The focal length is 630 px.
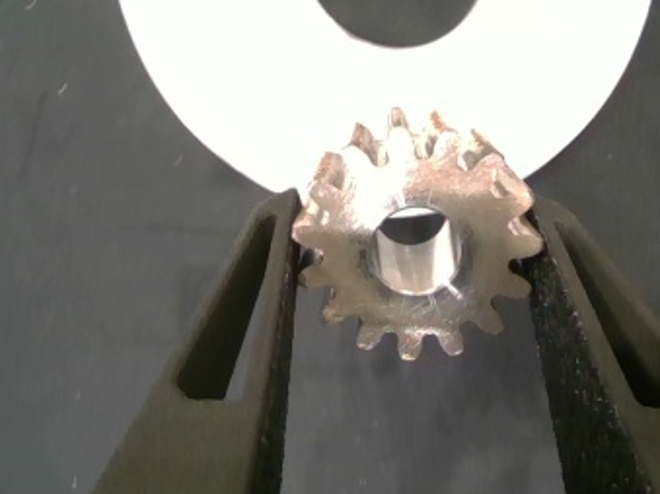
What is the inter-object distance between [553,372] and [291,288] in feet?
0.145

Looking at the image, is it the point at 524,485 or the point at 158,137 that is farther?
the point at 524,485

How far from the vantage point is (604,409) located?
0.258 ft

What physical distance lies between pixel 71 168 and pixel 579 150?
14.3cm

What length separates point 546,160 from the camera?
0.176 meters

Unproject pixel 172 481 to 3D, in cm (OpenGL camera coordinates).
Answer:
(-1.7, -2.5, -6.8)

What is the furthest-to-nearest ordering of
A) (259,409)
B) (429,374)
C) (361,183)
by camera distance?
(429,374)
(361,183)
(259,409)

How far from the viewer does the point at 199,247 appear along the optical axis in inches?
7.10

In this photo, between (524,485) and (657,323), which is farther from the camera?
(524,485)

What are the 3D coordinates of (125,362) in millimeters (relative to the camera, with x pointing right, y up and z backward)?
(-59, -34, -187)

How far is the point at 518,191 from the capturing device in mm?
102

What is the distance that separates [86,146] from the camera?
0.567 feet

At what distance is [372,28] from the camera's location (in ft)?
0.559

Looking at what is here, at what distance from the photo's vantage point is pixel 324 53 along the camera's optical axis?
16.8cm

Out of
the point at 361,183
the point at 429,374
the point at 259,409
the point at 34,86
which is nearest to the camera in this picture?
the point at 259,409

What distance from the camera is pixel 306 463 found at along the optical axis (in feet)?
0.648

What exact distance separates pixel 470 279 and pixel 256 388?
0.046 meters

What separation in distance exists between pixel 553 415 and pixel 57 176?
140mm

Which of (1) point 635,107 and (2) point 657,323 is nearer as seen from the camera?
(2) point 657,323

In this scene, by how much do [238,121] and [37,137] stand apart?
0.177 feet

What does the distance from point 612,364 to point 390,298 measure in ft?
0.130

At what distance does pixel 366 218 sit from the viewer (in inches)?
4.11

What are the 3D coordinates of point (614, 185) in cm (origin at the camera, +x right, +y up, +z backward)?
(8.5, 1.8, -18.4)
